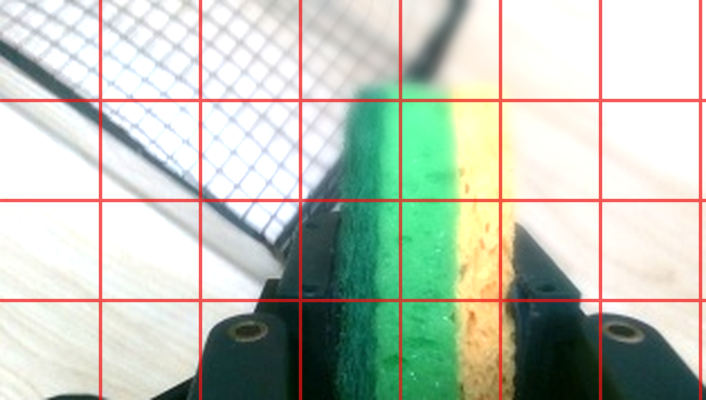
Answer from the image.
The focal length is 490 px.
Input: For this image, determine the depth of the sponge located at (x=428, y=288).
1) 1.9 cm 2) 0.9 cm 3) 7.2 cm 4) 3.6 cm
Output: 3) 7.2 cm
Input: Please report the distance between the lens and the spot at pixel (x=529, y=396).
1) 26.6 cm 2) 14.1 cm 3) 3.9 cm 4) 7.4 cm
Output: 4) 7.4 cm
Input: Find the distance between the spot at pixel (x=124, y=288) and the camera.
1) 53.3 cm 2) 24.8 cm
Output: 2) 24.8 cm
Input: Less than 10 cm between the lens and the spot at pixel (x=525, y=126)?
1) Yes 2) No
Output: 2) No
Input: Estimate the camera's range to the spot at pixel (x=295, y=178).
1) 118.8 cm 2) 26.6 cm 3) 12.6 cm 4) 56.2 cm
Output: 2) 26.6 cm
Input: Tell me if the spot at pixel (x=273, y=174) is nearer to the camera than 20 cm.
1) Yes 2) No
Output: 2) No
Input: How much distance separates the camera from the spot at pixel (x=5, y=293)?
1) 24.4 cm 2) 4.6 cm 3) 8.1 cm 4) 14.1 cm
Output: 1) 24.4 cm
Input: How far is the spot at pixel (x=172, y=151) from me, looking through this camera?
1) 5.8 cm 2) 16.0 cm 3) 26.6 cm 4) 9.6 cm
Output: 3) 26.6 cm
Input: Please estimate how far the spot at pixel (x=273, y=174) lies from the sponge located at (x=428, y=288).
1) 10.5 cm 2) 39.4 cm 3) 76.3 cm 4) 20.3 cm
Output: 4) 20.3 cm
